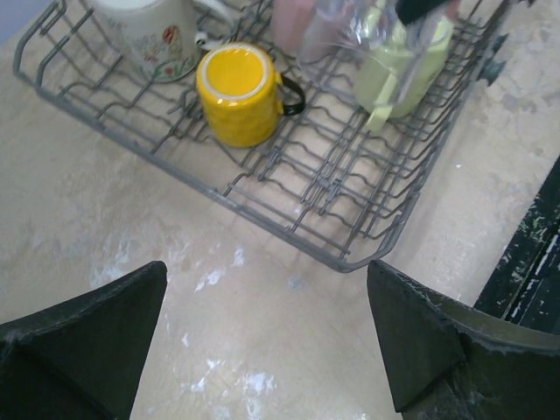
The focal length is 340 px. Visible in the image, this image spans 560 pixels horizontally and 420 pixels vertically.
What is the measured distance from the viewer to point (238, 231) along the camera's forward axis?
404mm

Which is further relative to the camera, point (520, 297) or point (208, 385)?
point (520, 297)

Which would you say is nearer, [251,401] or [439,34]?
[439,34]

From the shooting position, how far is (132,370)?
0.115 metres

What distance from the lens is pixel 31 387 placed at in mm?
70

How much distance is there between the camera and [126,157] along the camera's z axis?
0.428m

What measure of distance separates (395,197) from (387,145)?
0.230 feet

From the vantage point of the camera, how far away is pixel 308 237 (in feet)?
1.319

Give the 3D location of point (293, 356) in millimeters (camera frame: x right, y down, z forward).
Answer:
(10, 156, 369)

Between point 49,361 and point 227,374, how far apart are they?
32.2 cm

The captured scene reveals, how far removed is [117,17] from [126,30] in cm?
1.5

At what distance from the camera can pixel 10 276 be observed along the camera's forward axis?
38.9 centimetres

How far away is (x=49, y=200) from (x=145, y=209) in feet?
0.397

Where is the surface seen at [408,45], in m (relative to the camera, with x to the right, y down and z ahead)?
(0.120, -0.162, 0.325)

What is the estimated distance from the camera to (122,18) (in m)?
0.348

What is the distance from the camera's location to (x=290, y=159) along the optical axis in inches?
16.72

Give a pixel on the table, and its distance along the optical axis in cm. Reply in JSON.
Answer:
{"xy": [289, 290], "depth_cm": 38.7}

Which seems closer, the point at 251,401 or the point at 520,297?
the point at 251,401
